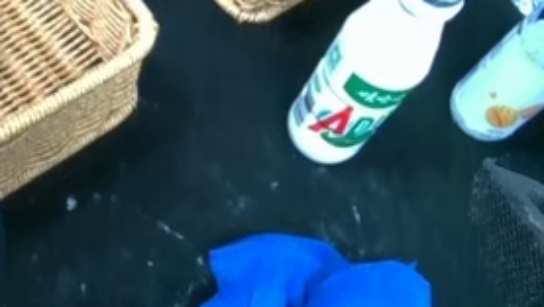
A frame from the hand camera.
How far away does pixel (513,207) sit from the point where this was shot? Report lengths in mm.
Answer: Its depth is about 111 millimeters.
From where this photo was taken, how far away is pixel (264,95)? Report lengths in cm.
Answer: That's 43.5 centimeters.
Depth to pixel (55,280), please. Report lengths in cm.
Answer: Looks like 32.9 centimeters.
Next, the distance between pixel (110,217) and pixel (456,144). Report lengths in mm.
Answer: About 249 millimeters apart.
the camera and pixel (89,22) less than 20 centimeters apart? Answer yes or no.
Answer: No
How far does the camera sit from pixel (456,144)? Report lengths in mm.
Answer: Somewhere near 466 millimeters.
